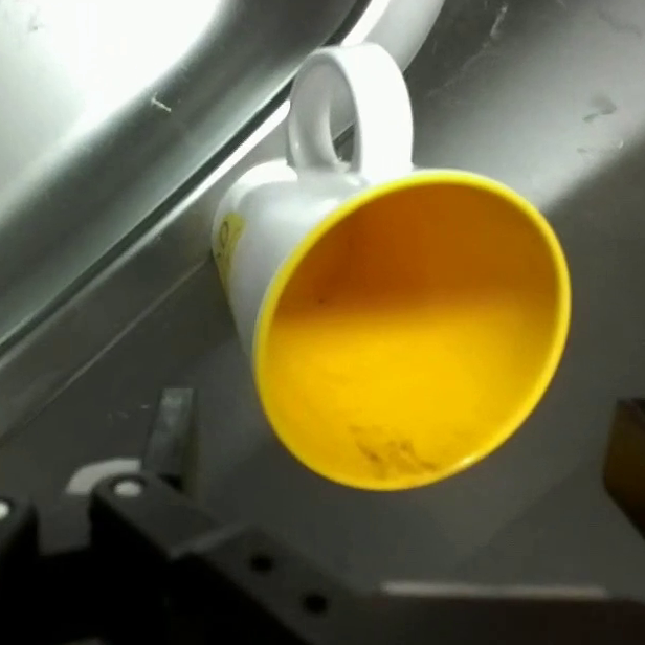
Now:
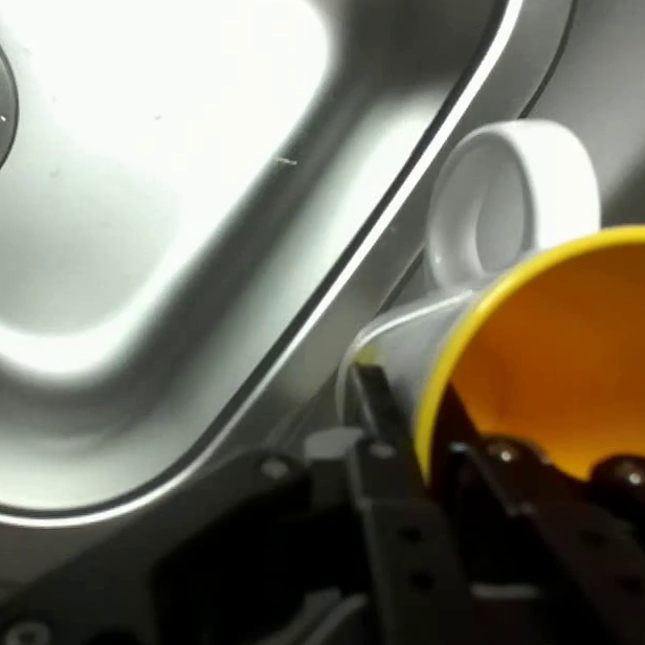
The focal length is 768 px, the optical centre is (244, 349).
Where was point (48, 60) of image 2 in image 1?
out of view
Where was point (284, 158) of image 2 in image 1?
[158, 101]
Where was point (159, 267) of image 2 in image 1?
[9, 186]
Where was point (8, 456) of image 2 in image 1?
out of view
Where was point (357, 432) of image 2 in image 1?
on the gripper
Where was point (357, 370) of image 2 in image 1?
moved
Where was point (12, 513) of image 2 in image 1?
out of view
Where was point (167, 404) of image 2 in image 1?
out of view
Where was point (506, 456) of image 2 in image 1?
on the gripper
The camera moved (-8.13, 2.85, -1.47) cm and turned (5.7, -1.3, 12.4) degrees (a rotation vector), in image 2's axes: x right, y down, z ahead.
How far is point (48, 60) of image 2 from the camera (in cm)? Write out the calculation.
Same point in image 1: out of view, so can't triangulate
Depth by eye ≈ 41.3 cm
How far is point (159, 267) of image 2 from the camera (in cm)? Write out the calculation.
Same point in image 1: (9, 186)
Lens distortion: small
Corrected for the turn = (9, 186) rotated by (-5.7, 1.3, -12.4) degrees = (10, 316)
Shift in x = 10 − 159 = -149 px
Pixels from centre = 10 − 244 = -234 px
Depth = (focal length × move right − pixels from centre × move ahead) / shift = (768 × (-8.13) − (-234) × (-1.47)) / (-149) = (-6243.84 − 343.98) / (-149) = -6587.82 / (-149) = 44.2 cm
